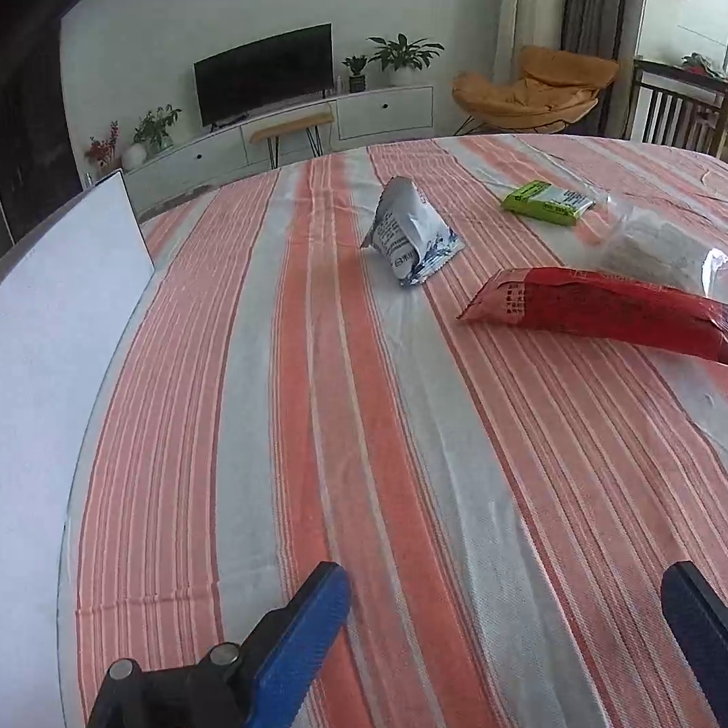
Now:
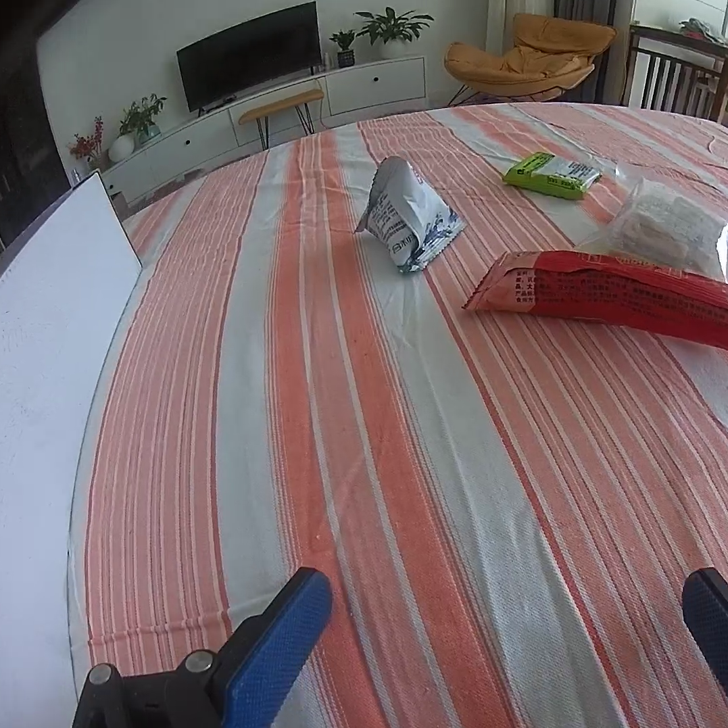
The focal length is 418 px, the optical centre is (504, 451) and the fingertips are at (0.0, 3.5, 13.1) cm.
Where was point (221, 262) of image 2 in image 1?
[232, 269]
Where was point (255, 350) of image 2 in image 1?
[261, 350]
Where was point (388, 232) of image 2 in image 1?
[391, 247]
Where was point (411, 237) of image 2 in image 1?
[412, 253]
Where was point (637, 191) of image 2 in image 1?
[627, 217]
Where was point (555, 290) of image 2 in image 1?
[543, 302]
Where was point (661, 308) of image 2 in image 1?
[641, 320]
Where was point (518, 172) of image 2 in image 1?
[515, 198]
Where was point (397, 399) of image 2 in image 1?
[392, 398]
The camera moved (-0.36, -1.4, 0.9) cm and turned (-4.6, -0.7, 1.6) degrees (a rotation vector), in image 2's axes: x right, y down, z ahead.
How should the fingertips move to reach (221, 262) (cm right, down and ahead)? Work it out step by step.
Same point in image 1: (232, 269)
Lens distortion: too large to triangulate
Depth: about 20.6 cm
Right of the camera: about -18.5 cm
Down from the camera: about -12.4 cm
Offset = (right, down, depth) - fingertips = (-18.5, -12.4, 20.6) - (0.0, 3.5, 13.1) = (-18.5, -15.9, 7.5) cm
Between the fingers? no
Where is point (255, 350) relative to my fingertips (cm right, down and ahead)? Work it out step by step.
Same point in image 1: (261, 350)
Lens distortion: significant, but it mostly cancels in the depth
Without the rotation = (261, 350) rotated by (4.6, 0.7, -1.6) degrees = (259, 322)
Shift in y = 322 - 350 = -28 px
Pixels from centre = 322 - 451 = -129 px
Depth = (focal length * move down - pixels from centre * move ahead) / shift = (418 * (-1.4) - (-129) * 0.9) / (-28) = (-585.2 - (-116.1)) / (-28) = -469.1 / (-28) = 16.8 cm
Right of the camera: about -11.7 cm
Down from the camera: about -4.8 cm
Offset = (right, down, depth) - fingertips = (-11.7, -4.8, 16.8) - (0.0, 3.5, 13.1) = (-11.7, -8.3, 3.7) cm
Between the fingers? no
